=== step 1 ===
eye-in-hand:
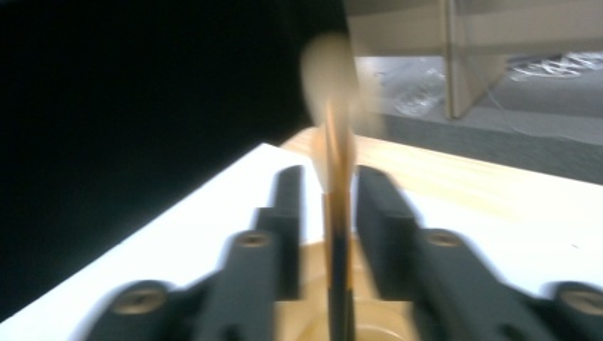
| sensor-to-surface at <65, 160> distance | 16.1 inches |
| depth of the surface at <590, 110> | 50.4 inches |
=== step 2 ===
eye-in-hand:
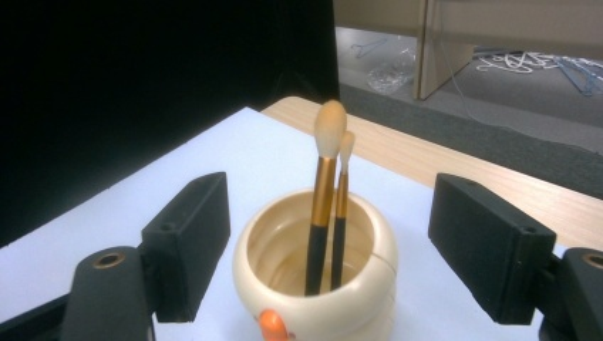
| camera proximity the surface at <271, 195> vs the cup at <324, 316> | the cup at <324, 316> |
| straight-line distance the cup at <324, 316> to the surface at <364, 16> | 68.2 inches |
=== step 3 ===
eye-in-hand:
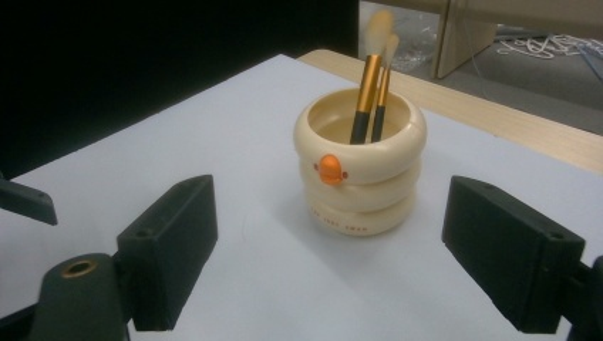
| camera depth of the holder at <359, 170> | 8.3 inches |
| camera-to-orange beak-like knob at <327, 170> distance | 8.4 inches |
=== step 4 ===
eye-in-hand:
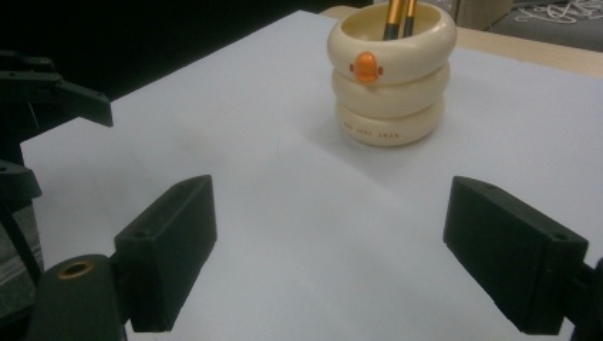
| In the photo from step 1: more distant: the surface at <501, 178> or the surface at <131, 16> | the surface at <131, 16> |
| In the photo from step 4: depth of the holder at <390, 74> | 9.0 inches |
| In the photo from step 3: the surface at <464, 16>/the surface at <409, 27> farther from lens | the surface at <409, 27> |
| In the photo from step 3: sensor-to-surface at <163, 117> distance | 18.5 inches |
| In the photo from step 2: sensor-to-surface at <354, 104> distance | 70.5 inches |
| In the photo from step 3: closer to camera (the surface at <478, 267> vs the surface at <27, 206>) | the surface at <478, 267> |
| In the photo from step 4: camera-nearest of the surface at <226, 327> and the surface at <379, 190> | the surface at <226, 327> |
